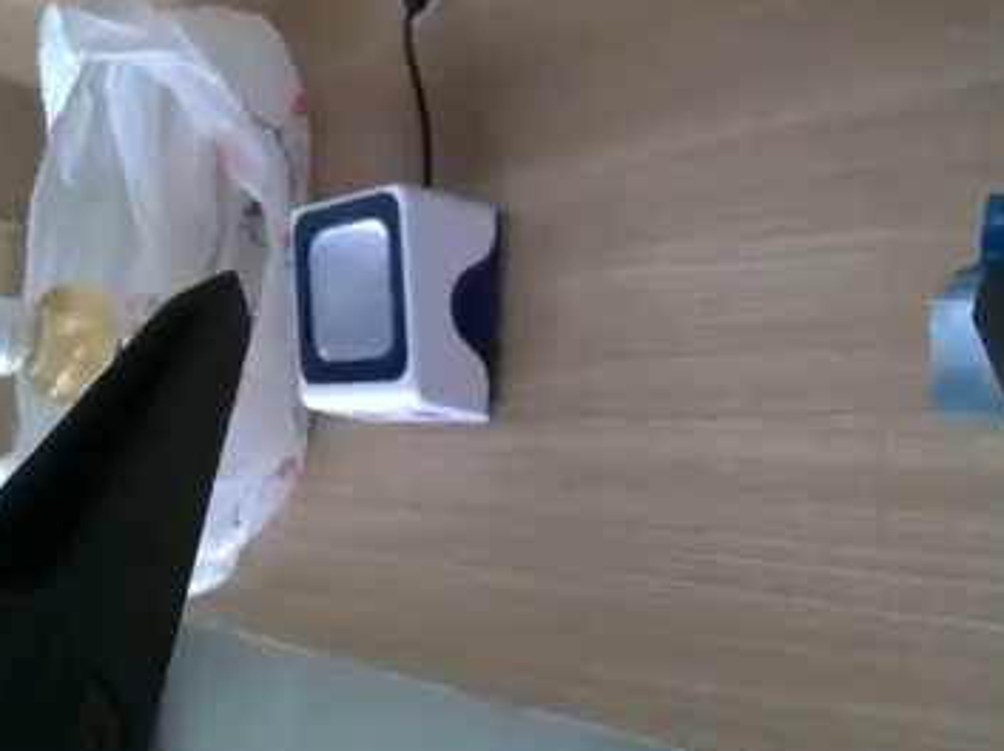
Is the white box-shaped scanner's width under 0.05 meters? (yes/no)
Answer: no
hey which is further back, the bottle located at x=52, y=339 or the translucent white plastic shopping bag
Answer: the translucent white plastic shopping bag
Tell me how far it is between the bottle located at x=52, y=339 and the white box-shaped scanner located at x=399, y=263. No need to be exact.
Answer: 0.20 meters
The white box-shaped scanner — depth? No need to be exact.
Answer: 0.47 meters
